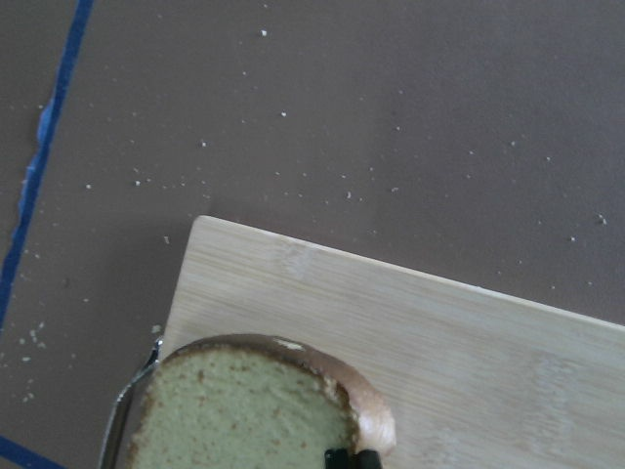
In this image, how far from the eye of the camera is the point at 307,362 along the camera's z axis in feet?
0.502

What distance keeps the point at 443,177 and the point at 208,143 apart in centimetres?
12.3

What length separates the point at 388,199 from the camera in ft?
0.705

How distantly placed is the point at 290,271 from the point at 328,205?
0.039 meters

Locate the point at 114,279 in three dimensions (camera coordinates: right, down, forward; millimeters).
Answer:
(-110, 26, 250)

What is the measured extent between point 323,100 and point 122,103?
117 mm

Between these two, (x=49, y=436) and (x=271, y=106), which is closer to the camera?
(x=271, y=106)

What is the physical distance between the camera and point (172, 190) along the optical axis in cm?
24.5

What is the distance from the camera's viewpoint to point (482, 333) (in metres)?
0.185

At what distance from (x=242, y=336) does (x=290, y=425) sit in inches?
1.37

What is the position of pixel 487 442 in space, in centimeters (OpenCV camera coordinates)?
(7.0, 8.4, 18.1)

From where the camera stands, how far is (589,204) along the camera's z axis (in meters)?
0.193

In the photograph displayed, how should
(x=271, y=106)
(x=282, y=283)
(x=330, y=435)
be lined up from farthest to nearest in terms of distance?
(x=271, y=106)
(x=282, y=283)
(x=330, y=435)

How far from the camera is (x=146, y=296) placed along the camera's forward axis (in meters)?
0.244

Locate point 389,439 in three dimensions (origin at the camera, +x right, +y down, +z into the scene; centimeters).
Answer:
(2.8, 7.7, 16.8)

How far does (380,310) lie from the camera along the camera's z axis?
0.644 feet

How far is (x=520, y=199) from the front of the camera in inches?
7.89

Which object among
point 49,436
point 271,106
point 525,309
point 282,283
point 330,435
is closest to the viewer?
point 330,435

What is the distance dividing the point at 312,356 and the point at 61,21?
0.830 ft

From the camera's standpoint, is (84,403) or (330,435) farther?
(84,403)

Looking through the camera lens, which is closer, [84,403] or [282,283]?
[282,283]

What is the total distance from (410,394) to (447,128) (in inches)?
4.72

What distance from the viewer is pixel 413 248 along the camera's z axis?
211 mm
